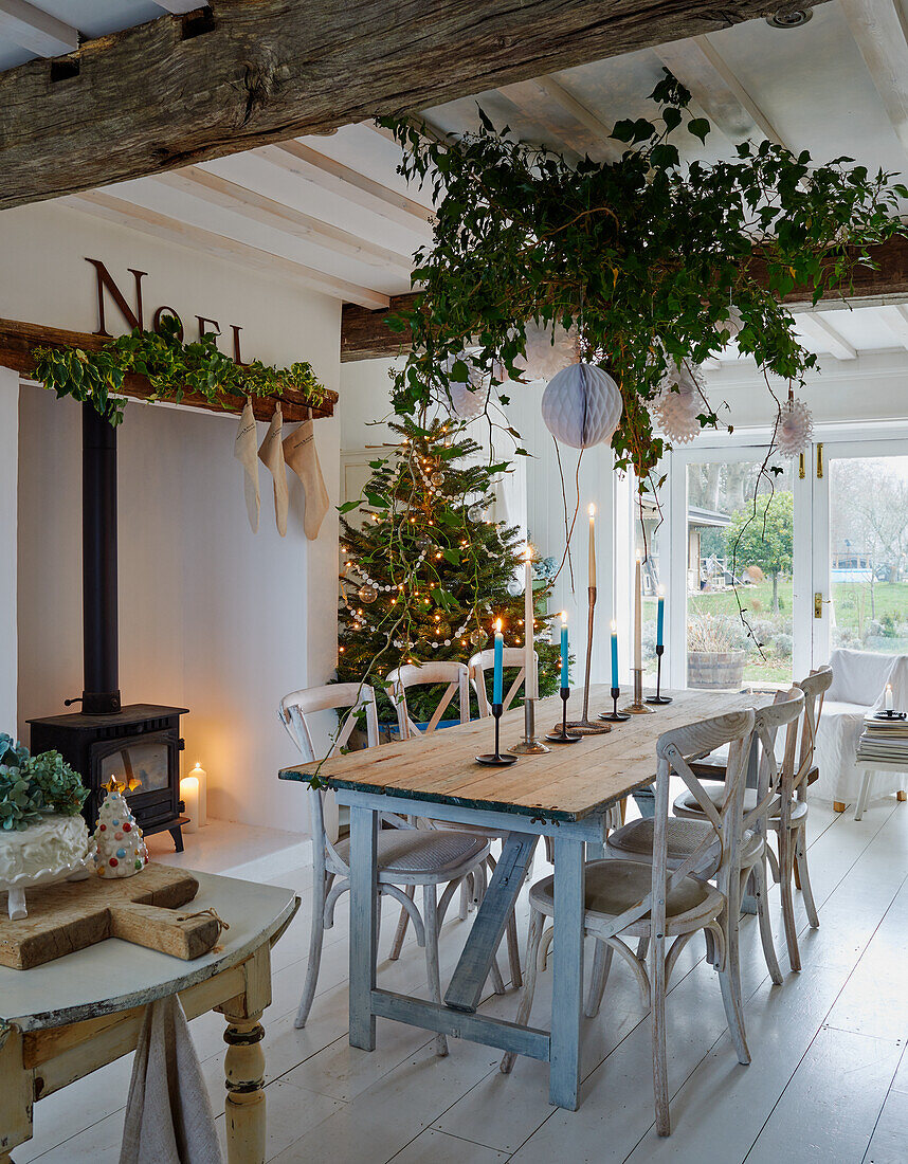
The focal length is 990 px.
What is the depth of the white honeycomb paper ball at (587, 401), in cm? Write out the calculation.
Endpoints: (582, 362), (582, 449)
Physical size ≈ 24.7 cm
Size in pixels = 449 − 362 = 87 px
Distance = focal length × physical size ÷ size in pixels = 990 × 24.7 ÷ 87 = 281.1 cm
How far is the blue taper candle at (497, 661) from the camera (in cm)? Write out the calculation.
Endpoints: (498, 618), (497, 704)
Physical size ≈ 22.4 cm
Size in pixels = √((498 − 497)² + (704 − 618)²) = 86 px
Distance = focal length × physical size ÷ size in pixels = 990 × 22.4 ÷ 86 = 257.9 cm
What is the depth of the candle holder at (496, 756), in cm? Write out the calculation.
Endpoints: (494, 703), (509, 766)
Physical size ≈ 17.6 cm
Size in pixels = √((509 − 494)² + (766 − 703)²) = 65 px
Distance = focal length × physical size ÷ size in pixels = 990 × 17.6 ÷ 65 = 268.1 cm
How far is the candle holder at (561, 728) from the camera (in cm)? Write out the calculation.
Endpoints: (569, 687), (553, 741)
Physical size ≈ 17.1 cm
Size in pixels = √((569 − 553)² + (741 − 687)²) = 56 px
Distance = focal length × physical size ÷ size in pixels = 990 × 17.1 ÷ 56 = 302.3 cm
